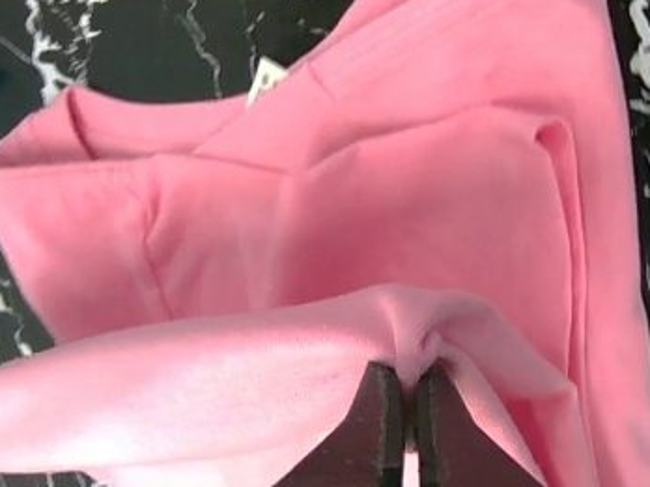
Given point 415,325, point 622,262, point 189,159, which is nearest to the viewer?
point 415,325

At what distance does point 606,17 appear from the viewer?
0.582ft

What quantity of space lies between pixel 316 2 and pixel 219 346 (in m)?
0.117

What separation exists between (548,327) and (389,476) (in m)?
0.114

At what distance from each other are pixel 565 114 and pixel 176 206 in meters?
0.142

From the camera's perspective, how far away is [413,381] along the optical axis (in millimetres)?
132

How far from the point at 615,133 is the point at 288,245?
0.105m

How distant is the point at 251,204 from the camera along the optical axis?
0.815 ft

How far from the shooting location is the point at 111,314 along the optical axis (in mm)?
289

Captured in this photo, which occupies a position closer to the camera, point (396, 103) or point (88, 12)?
point (396, 103)

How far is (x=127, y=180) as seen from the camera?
0.900 ft

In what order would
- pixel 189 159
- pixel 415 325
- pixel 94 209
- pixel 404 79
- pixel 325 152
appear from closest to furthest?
pixel 415 325, pixel 404 79, pixel 325 152, pixel 189 159, pixel 94 209

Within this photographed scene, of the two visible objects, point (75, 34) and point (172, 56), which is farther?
point (75, 34)

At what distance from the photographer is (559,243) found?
0.608ft

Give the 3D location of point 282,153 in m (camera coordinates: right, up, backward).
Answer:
(-0.013, 0.028, -0.238)

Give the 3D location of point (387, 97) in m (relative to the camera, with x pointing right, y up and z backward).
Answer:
(0.018, 0.042, -0.211)

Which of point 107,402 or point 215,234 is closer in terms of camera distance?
point 107,402

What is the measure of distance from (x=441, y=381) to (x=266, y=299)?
0.398ft

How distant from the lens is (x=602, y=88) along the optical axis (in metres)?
0.179

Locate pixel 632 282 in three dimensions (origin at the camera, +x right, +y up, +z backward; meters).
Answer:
(0.082, -0.010, -0.187)

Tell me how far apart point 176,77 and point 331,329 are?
0.504 feet

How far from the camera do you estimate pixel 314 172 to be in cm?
22.7

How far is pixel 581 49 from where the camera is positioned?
178 mm
